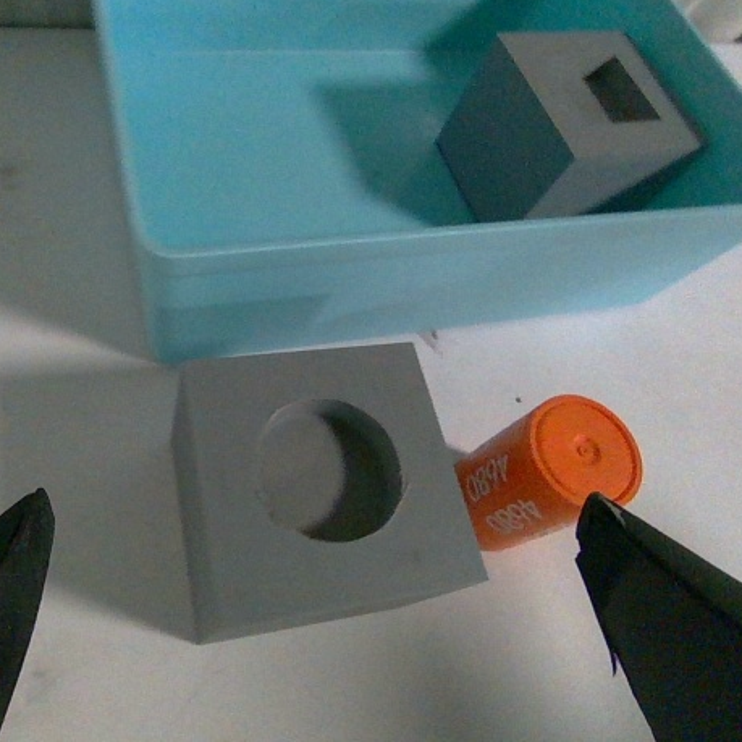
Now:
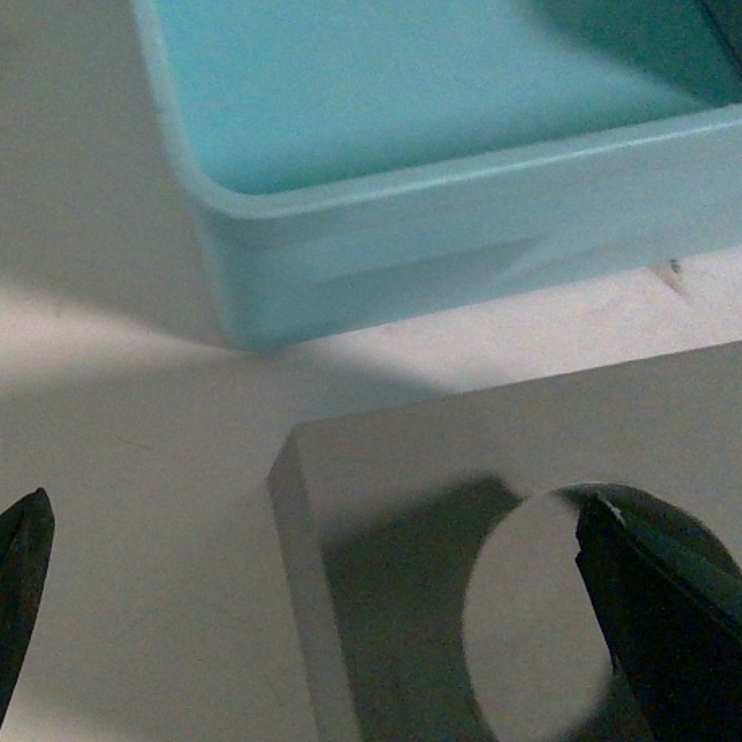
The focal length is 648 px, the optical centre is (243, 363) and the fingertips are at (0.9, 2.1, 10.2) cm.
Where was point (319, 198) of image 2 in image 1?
[207, 251]
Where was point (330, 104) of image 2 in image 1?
[227, 214]
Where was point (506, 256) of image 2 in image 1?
[315, 307]
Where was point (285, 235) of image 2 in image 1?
[186, 270]
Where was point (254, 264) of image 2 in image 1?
[168, 288]
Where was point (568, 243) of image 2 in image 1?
[351, 302]
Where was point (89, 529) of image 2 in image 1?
[54, 465]
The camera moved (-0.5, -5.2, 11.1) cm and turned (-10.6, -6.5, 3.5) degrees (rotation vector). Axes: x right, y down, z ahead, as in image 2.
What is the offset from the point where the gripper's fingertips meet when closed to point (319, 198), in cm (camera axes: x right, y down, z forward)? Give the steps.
Same point in image 1: (207, 251)
Lens distortion: small
Without the rotation = (207, 251) rotated by (10.6, 6.5, -3.5) degrees = (270, 122)
Disparity in y = 122 - 198 = -76 px
Pixels from centre = 122 - 363 = -241 px
Depth = (focal length * move down - pixels from centre * move ahead) / disparity = (648 * (-5.2) - (-241) * 11.1) / (-76) = (-3369.6 - (-2675.1)) / (-76) = -694.5 / (-76) = 9.1 cm
Right of the camera = (x - centre x) * depth / focal length = (319 - 243) * 9.1 / 648 = 1.1 cm
Down from the camera = (y - centre y) * depth / focal length = (198 - 363) * 9.1 / 648 = -2.3 cm
Offset = (right, down, depth) - fingertips = (1.1, -2.3, 9.1) - (0.9, 2.1, 10.2) = (0.2, -4.4, -1.1) cm
If I closed now, would that point be between the fingertips? no
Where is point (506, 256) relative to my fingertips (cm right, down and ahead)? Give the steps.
Same point in image 1: (315, 307)
Lens distortion: small
Without the rotation = (315, 307) rotated by (10.6, 6.5, -3.5) degrees = (387, 173)
Disparity in x = 387 - 506 = -119 px
Pixels from centre = 387 - 243 = 144 px
Depth = (focal length * move right - pixels from centre * move ahead) / disparity = (648 * (-0.5) - 144 * 11.1) / (-119) = (-324 - 1598.4) / (-119) = -1922.4 / (-119) = 16.2 cm
Right of the camera = (x - centre x) * depth / focal length = (506 - 243) * 16.2 / 648 = 6.6 cm
Down from the camera = (y - centre y) * depth / focal length = (256 - 363) * 16.2 / 648 = -2.7 cm
Offset = (right, down, depth) - fingertips = (6.6, -2.7, 16.2) - (0.9, 2.1, 10.2) = (5.7, -4.8, 6.0) cm
If I closed now, would that point be between the fingertips? no
